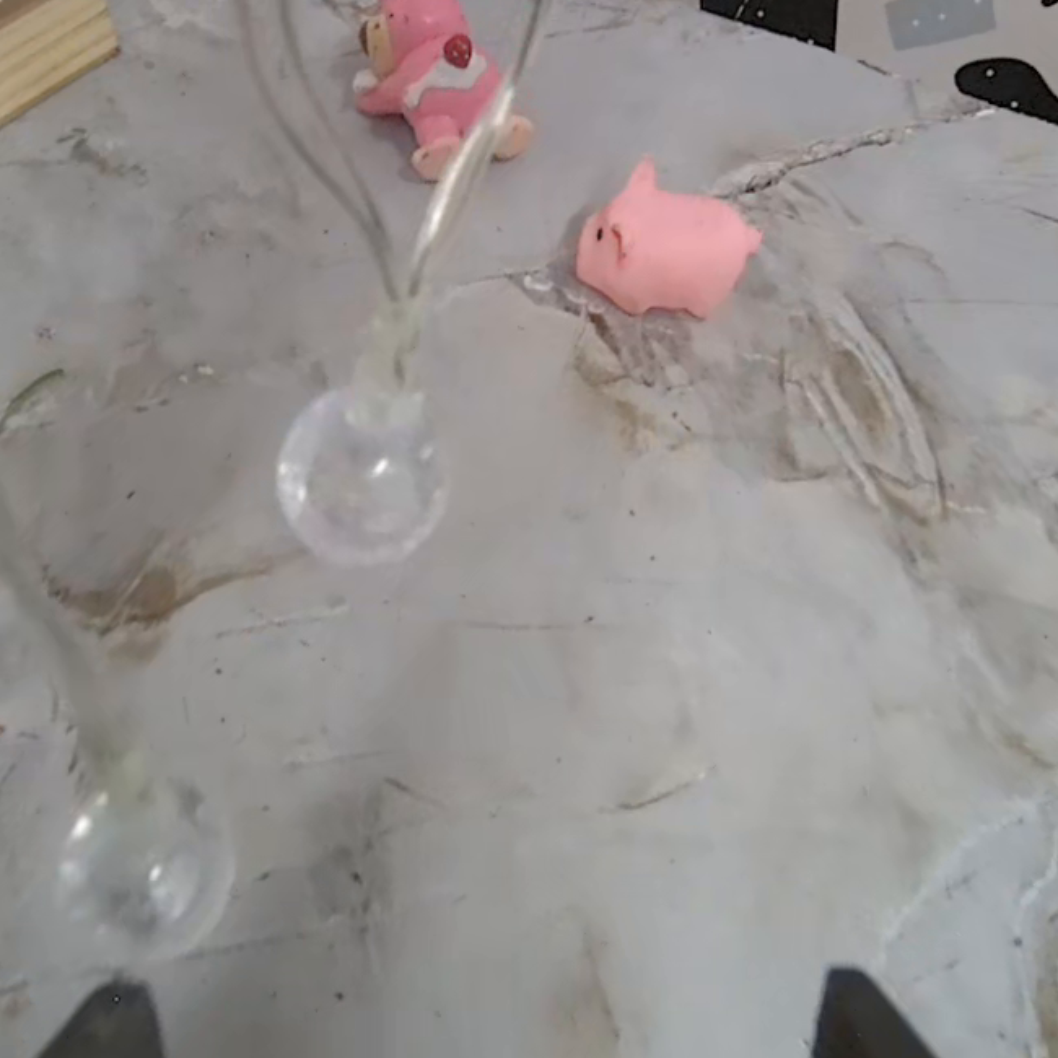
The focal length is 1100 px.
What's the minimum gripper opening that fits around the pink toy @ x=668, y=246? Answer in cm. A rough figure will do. About 4 cm
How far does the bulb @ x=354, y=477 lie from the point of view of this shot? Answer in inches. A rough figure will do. About 11 in
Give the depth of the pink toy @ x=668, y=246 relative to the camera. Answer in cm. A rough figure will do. About 29 cm
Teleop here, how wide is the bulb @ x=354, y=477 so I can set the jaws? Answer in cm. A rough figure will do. About 4 cm
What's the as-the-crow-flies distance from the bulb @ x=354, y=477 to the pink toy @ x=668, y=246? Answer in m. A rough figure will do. About 0.10 m
